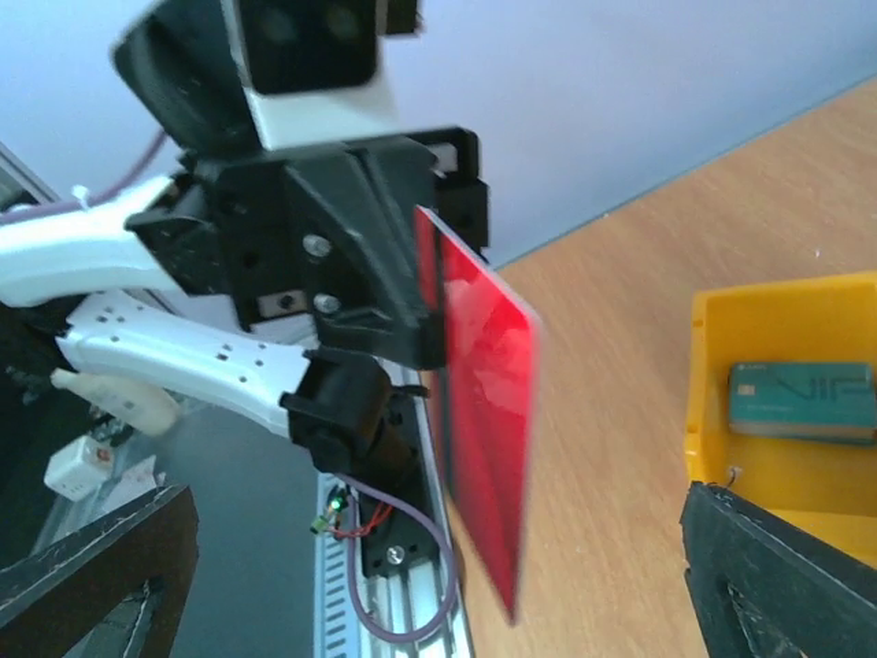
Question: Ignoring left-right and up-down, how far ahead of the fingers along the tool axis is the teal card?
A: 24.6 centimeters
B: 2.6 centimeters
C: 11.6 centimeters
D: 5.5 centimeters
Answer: A

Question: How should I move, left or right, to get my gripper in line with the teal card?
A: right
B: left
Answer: A

